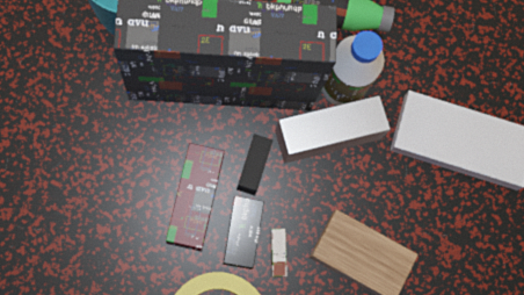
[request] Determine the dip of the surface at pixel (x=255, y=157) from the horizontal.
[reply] 0°
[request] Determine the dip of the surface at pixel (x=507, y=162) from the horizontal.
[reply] 0°
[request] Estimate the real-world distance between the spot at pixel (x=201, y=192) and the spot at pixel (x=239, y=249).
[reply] 0.074 meters
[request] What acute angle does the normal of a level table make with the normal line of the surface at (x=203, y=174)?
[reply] 0°
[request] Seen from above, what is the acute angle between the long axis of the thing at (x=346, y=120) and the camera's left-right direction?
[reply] 15°
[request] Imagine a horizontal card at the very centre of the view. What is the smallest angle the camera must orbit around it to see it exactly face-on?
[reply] 14°
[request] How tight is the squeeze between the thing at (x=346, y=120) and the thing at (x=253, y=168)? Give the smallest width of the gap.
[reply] 0.010 meters
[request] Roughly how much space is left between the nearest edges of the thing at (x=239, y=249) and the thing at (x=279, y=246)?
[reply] 0.013 meters
